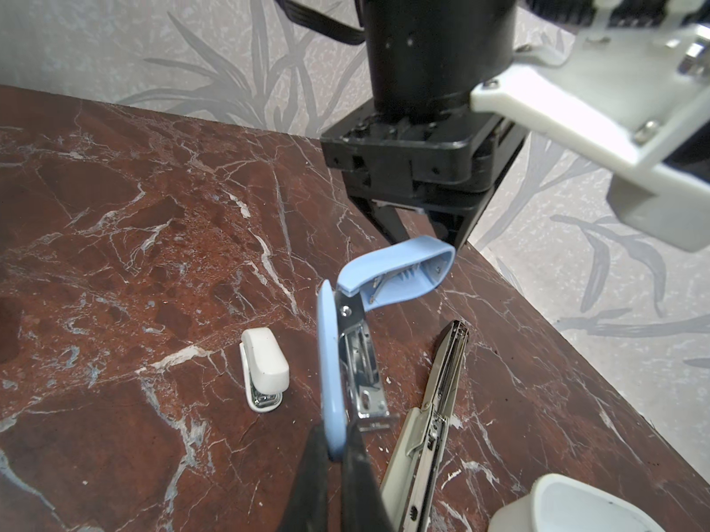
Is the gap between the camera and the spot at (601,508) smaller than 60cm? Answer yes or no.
yes
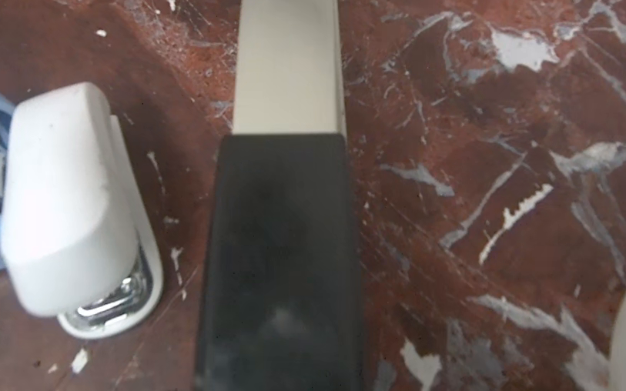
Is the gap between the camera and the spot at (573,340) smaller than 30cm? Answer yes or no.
yes
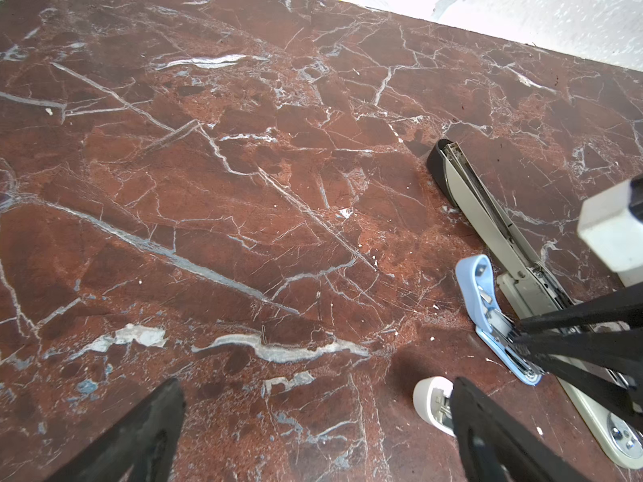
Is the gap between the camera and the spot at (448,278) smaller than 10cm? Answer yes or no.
no
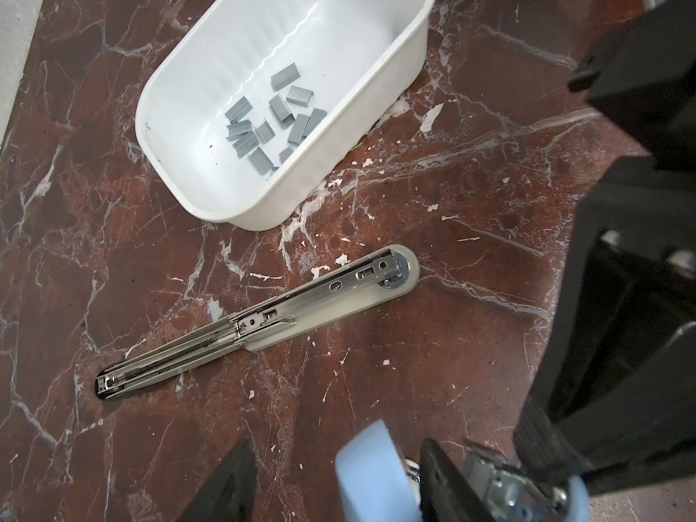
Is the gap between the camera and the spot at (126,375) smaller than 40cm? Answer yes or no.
yes
